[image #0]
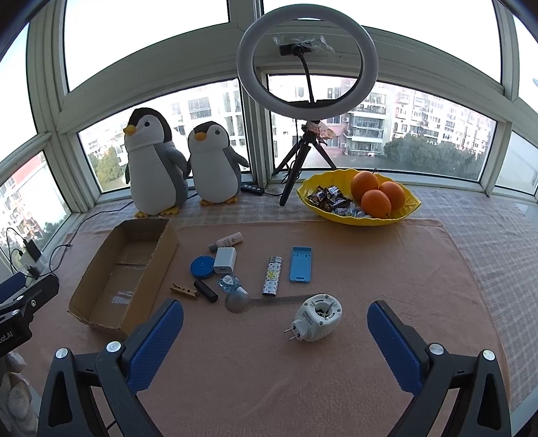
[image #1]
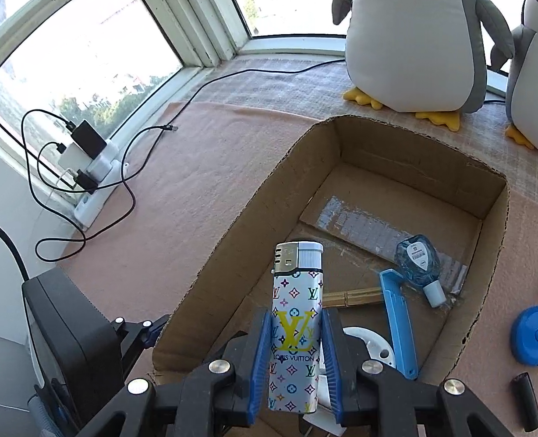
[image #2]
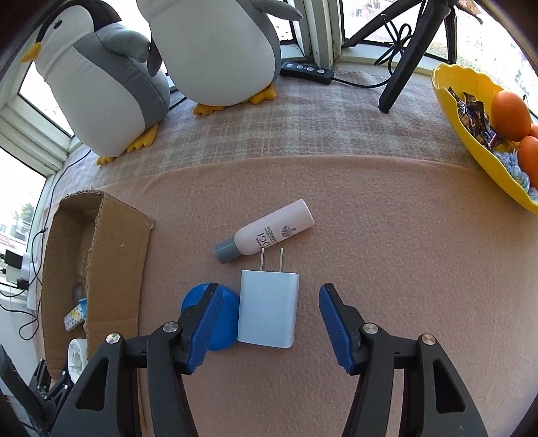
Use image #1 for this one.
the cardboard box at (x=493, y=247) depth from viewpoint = 12.9 centimetres
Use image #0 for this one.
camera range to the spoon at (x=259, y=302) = 33.8 centimetres
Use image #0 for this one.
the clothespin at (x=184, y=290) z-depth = 35.3 centimetres
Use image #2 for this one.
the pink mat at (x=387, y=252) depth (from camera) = 13.1 centimetres
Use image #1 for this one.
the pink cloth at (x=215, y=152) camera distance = 35.5 centimetres
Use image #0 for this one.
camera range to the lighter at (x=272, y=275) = 36.8 centimetres
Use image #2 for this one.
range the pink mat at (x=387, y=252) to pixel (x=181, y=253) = 16.4 centimetres
